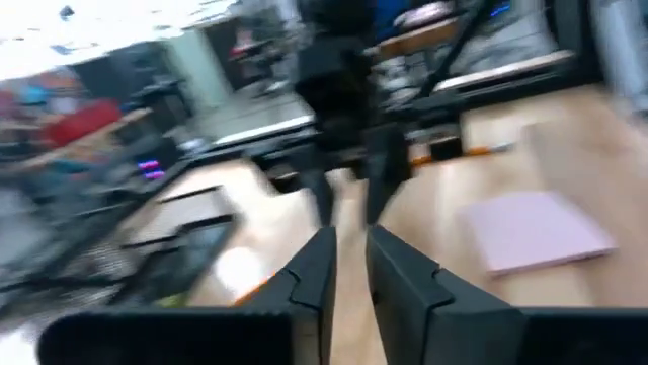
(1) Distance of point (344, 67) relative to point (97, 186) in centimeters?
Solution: 371 cm
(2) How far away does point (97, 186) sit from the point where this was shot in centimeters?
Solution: 318 cm
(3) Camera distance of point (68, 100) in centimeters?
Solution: 330 cm
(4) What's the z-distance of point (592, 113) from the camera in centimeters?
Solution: 37 cm
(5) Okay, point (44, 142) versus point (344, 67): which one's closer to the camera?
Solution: Point (344, 67)
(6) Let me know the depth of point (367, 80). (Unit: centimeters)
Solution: 25 cm
